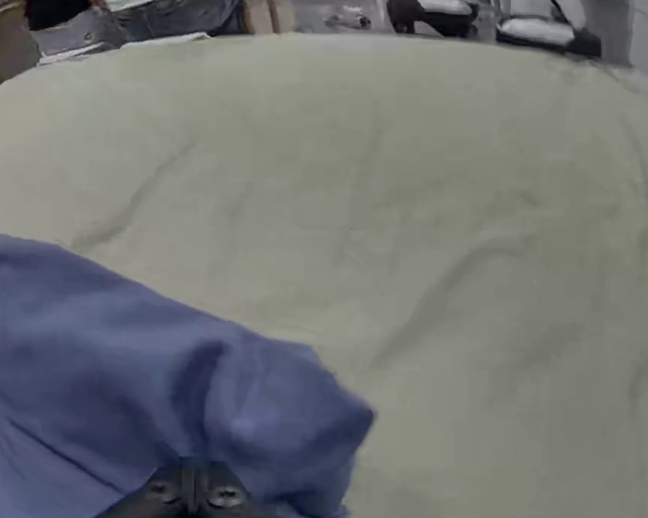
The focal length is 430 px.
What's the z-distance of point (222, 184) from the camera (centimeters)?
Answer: 35.4
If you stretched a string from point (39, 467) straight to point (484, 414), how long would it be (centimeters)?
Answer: 19.0
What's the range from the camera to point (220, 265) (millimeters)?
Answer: 272
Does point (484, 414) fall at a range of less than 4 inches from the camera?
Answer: No.
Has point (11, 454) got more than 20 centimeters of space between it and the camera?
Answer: No.
